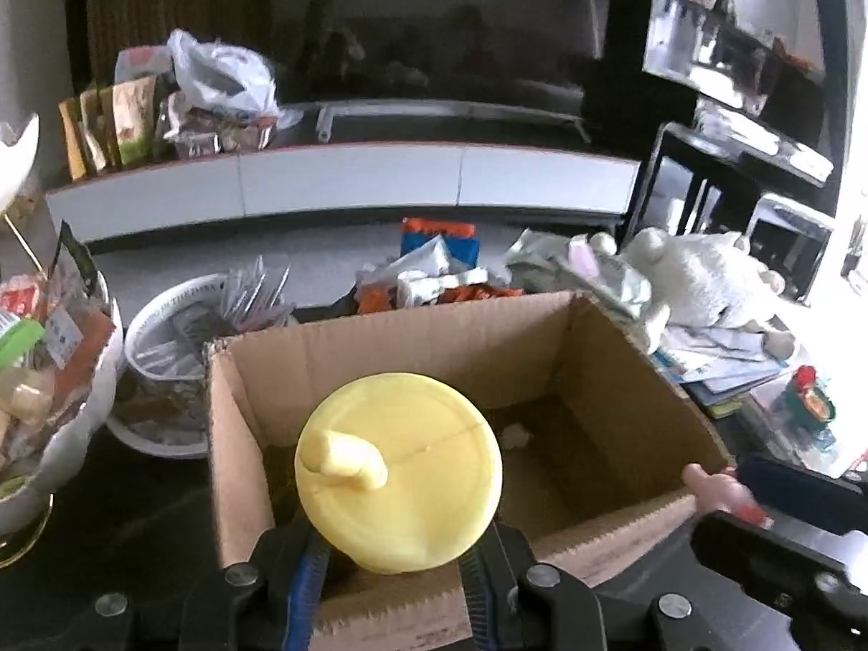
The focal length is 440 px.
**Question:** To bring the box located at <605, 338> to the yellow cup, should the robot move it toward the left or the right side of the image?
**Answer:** left

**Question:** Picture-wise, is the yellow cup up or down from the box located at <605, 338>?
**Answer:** down

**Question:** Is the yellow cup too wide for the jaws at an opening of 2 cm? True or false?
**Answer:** true

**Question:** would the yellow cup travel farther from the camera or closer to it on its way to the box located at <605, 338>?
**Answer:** farther

